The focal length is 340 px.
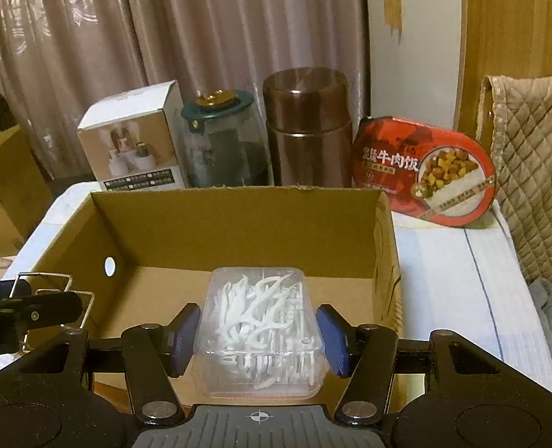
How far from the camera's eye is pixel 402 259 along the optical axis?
410mm

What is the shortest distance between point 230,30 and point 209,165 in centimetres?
97.2

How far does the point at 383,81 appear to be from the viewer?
3.247ft

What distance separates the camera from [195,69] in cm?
123.1

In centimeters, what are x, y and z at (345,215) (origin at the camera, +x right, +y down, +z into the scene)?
(6.8, -0.9, 33.0)

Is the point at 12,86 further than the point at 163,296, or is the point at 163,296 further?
the point at 12,86

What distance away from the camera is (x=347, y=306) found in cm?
36.7

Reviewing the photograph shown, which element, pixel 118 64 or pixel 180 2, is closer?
pixel 180 2

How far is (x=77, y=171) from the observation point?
161.7 centimetres

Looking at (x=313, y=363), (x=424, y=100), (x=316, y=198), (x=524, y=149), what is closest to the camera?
(x=313, y=363)

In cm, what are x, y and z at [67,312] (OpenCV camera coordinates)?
(-11.7, 5.0, 16.1)

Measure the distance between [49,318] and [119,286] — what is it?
287mm

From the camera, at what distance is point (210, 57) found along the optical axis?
1.244 metres

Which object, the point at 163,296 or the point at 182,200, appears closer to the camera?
the point at 182,200

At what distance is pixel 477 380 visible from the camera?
6.0 cm

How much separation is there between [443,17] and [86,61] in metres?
1.396

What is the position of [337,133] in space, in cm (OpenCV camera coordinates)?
(7.7, -11.1, 40.7)

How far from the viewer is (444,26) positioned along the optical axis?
0.453 metres

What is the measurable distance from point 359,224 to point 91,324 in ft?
1.079

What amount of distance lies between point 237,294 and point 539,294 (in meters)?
0.675

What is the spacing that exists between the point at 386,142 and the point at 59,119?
1.618 metres

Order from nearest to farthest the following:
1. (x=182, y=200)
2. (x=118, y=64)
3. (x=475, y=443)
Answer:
(x=475, y=443)
(x=182, y=200)
(x=118, y=64)

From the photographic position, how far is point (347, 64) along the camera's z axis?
3.993 feet
